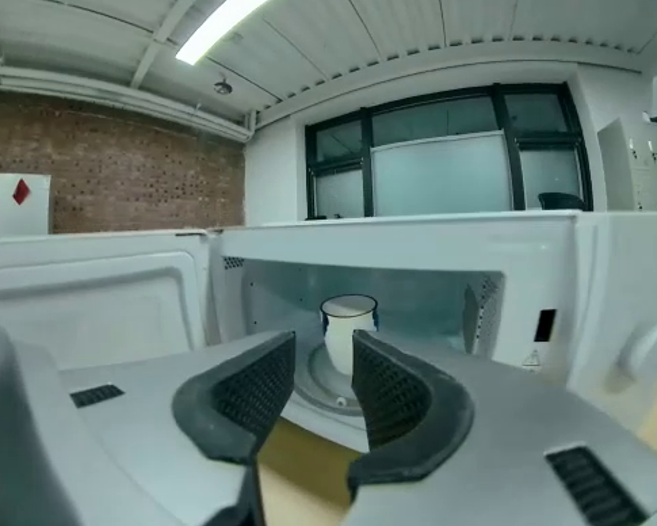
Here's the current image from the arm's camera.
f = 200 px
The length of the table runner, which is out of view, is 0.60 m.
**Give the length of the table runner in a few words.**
0.60 m

**Camera distance of the spot at (x=408, y=140) (metres)? Just the number.**
2.26

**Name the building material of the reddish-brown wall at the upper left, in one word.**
Brick

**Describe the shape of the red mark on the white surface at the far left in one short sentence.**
The red mark is diamond-shaped.

**How much further from the lens than the spot at (x=436, y=54) is the spot at (x=431, y=107) (metres)? Just the number.**
0.60

**Which is nearest the camera out of the spot at (x=370, y=153) and the microwave @ (x=436, y=254)?**
microwave @ (x=436, y=254)

**What distance is there between the spot at (x=172, y=277) and the microwave @ (x=436, y=254) (metres)? Just the number.**
0.27

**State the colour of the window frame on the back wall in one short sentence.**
The window frame is black.

